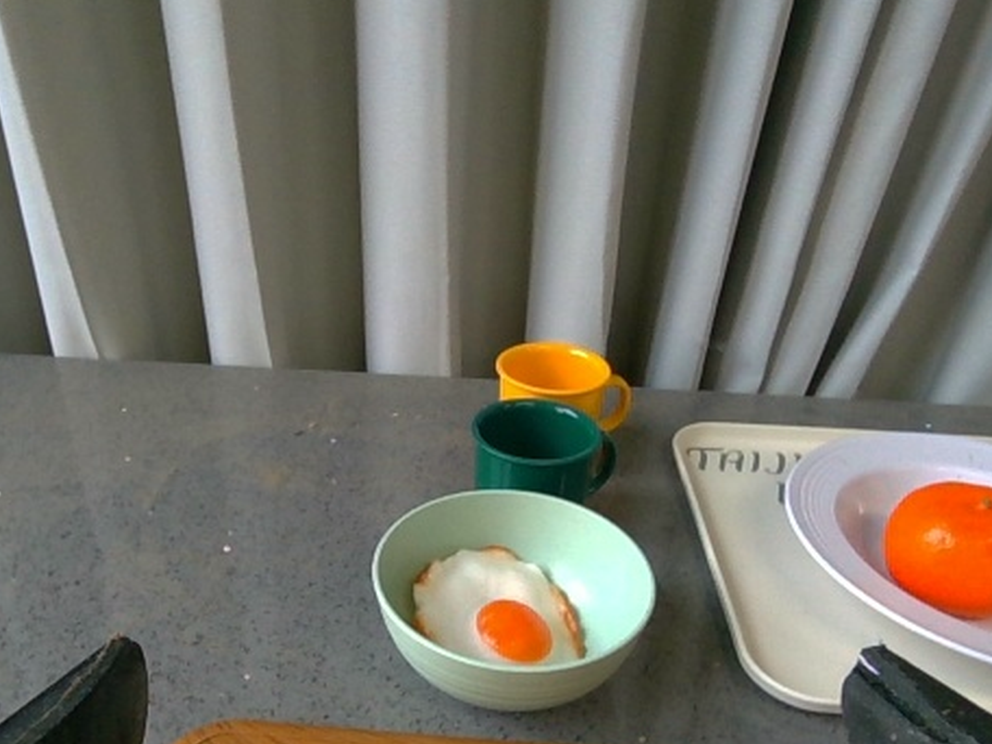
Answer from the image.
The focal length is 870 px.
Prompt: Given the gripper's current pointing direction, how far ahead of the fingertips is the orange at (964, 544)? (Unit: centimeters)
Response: roughly 27.4 cm

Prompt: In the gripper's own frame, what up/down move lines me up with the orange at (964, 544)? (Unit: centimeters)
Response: 16.7 cm down

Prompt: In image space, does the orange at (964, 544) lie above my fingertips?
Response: yes

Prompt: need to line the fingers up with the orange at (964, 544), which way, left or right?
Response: right

